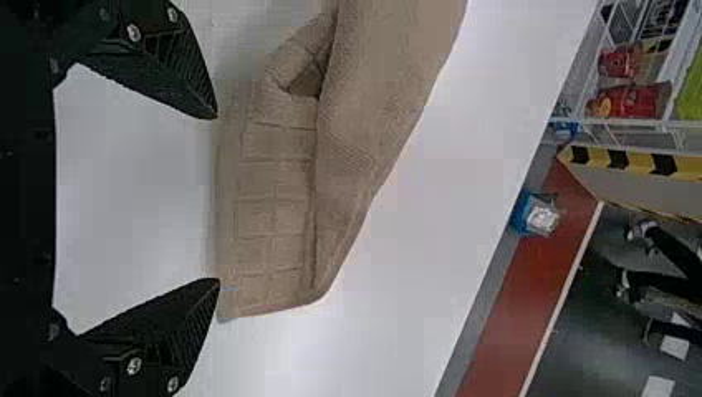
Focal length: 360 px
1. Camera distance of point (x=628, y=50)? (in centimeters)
~130.4 cm.
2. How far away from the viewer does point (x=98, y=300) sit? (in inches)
~9.0 in.
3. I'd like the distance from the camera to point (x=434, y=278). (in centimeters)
~40.2 cm.
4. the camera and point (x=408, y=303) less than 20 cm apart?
Nope.
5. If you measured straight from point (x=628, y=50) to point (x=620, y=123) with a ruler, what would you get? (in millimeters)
~300 mm.
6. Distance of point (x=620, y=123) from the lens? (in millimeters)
~1237 mm.
